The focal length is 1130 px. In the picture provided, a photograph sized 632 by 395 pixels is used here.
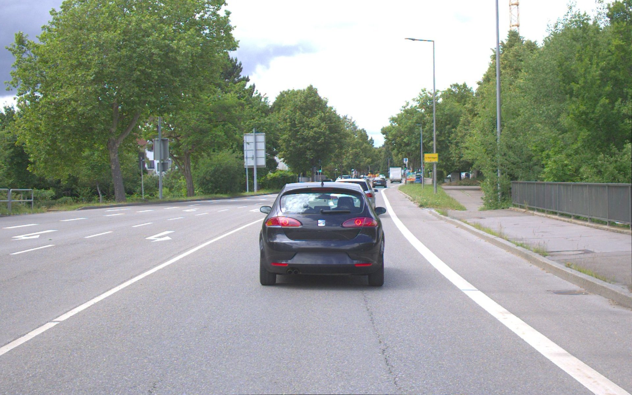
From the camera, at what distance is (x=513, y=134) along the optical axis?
45133mm

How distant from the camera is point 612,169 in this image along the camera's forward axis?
33.8 metres

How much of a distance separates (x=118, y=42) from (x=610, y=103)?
33.8 m

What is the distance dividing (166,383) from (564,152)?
108 ft

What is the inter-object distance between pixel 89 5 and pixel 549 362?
60.1m

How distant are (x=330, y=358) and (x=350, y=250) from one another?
506 centimetres

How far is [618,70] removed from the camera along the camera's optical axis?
38801 millimetres

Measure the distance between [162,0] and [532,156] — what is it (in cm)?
3028

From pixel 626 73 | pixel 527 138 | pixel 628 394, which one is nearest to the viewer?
pixel 628 394

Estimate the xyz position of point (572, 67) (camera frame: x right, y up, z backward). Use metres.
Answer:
(8.73, 4.24, -38.11)

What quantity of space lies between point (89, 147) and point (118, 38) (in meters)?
9.45

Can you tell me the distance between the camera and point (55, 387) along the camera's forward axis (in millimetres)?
8111

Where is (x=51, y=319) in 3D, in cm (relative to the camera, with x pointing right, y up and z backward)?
(-275, -132, -1185)

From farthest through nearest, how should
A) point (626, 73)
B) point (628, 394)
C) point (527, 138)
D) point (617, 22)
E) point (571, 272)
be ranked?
point (527, 138)
point (617, 22)
point (626, 73)
point (571, 272)
point (628, 394)

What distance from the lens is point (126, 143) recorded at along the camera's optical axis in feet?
221

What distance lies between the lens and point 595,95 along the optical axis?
118 feet

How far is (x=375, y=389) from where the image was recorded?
802 cm

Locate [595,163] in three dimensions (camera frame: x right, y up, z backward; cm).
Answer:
(957, 101, -3830)

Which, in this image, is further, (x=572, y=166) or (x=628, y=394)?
(x=572, y=166)

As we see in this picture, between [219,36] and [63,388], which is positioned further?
[219,36]

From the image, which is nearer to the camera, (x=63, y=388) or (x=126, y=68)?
(x=63, y=388)

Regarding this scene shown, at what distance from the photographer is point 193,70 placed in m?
65.6

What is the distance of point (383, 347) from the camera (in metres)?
10.1
